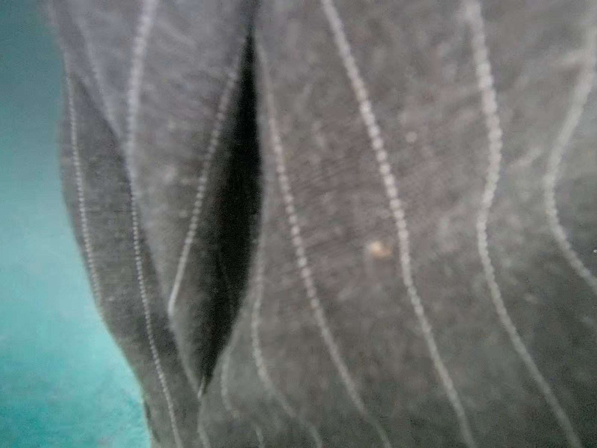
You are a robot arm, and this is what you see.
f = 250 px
Input: Find the depth of the point at (44, 366). I need it in centimetres.
Output: approx. 11.1cm
Input: Depth reading at the point at (37, 144) (centimetres)?
Output: approx. 9.3cm
Input: distance from camera to the point at (47, 402) (centimetres)?
Output: approx. 11.4cm
Input: Depth estimate for the point at (37, 249), please. I need it in centimetres.
Output: approx. 10.0cm
Input: Can you measure the point at (79, 317) to the point at (64, 381) (centimetres)?
Output: approx. 2.8cm
Input: Tell me the distance between the camera and the point at (64, 381). I need it in centimetres.
Output: approx. 11.3cm
